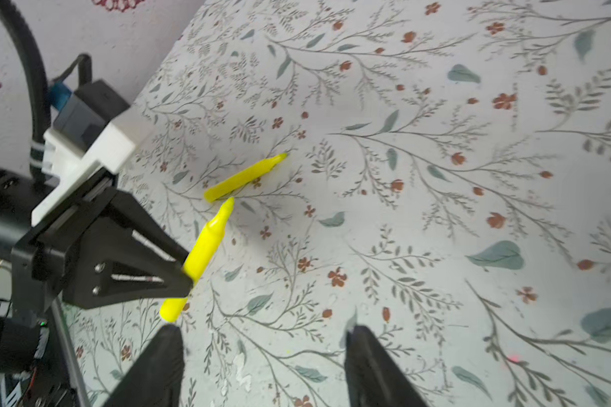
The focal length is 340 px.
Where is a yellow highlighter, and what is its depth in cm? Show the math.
Location: (253, 172)
Edge pixels: (205, 198), (286, 154)
Apparent span = √((286 - 205)² + (198 - 154)²) = 92 px
True span ≈ 11.7 cm
Depth = focal length · true span / apparent span = 340 · 11.7 / 92 = 43.2 cm
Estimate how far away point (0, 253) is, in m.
0.222
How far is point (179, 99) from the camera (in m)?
0.605
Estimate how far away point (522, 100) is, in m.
0.281
